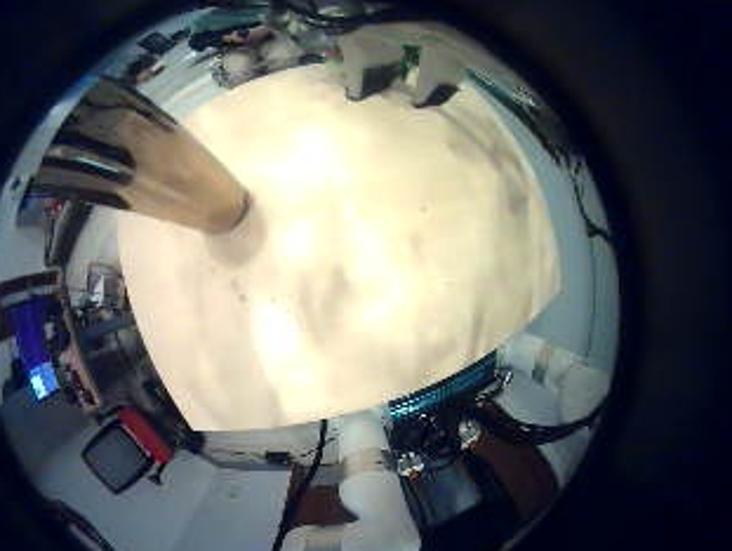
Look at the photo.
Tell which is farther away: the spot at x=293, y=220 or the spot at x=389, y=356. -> the spot at x=389, y=356
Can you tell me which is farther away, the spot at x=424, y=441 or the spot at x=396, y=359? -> the spot at x=424, y=441
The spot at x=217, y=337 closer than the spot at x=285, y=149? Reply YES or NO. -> YES
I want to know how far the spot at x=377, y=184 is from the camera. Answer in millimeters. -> 287 millimetres
